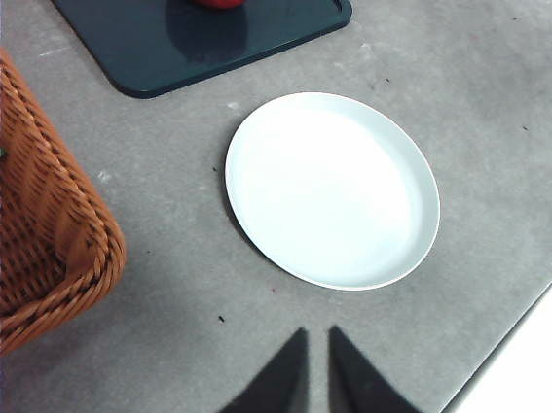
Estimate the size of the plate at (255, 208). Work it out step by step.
Physical size: about 18.7 cm
Opposite edges: (233, 134), (429, 248)
Size in the image = sqrt((429 - 233)^2 + (248 - 134)^2) = 227 px
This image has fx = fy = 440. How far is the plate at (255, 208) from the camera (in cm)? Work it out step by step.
Distance = focal length * physical size / size in the image = 440 * 18.7 / 227 = 36.2 cm
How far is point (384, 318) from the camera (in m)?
0.348
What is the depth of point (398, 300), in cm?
35.9
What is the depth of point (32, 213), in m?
0.290
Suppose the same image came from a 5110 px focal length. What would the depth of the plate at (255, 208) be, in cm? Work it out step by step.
Distance = focal length * physical size / size in the image = 5110 * 18.7 / 227 = 421.0 cm
